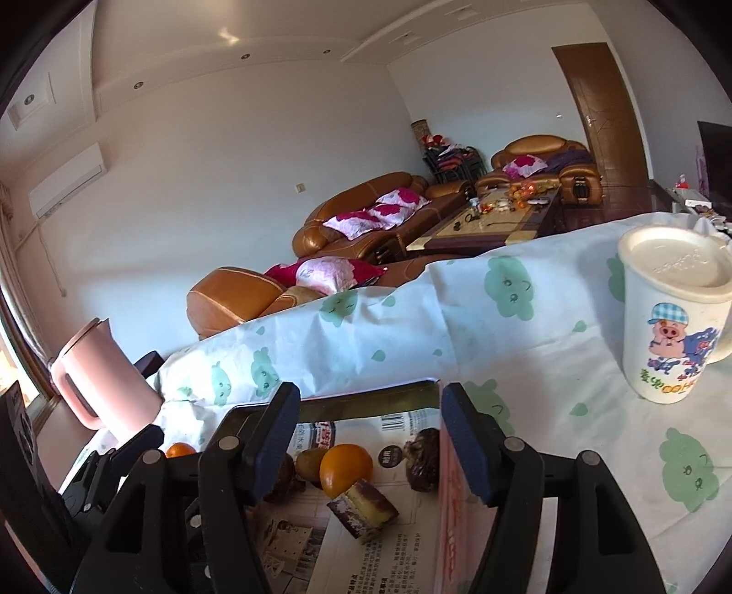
What depth does the camera see the surface at (242, 453) at? about 0.068 m
What's the 3D distance the surface at (229, 310) to the surface at (301, 265)? about 0.482 m
The surface at (267, 107) to the surface at (397, 108), how far? about 2.238 m
Depth to the surface at (301, 265), please. about 1.473 m
Give the depth of the surface at (267, 107) relative to the camera. about 2.270 m
How far away from the viewer does the surface at (397, 108) sit? about 3.537 m
Could you work out the distance between the surface at (233, 336) and the surface at (242, 453)? about 0.330 m
The surface at (233, 336) and the surface at (229, 310): which is further from the camera? the surface at (229, 310)
